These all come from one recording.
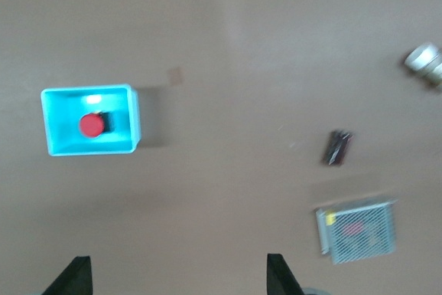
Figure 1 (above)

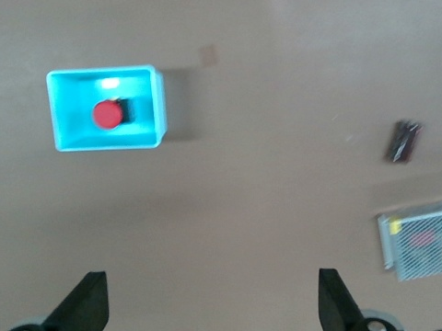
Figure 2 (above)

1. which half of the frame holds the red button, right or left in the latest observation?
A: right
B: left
B
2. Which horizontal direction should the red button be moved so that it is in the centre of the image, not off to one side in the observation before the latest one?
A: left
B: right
B
